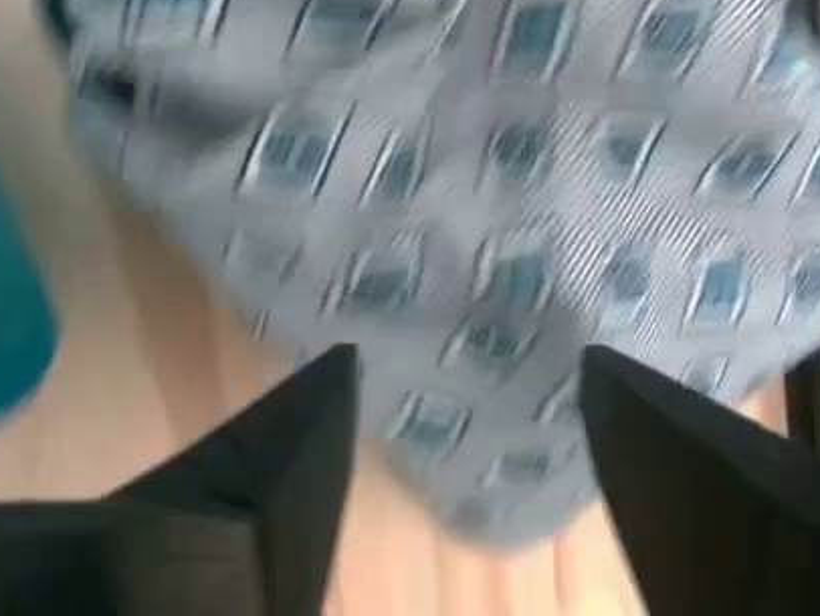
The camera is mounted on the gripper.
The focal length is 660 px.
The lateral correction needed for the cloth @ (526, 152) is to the right.
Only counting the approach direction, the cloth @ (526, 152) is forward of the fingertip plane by 2 inches.
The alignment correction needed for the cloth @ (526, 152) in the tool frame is 1 inch right and 1 inch up.
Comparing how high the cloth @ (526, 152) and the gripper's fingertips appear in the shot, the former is higher.
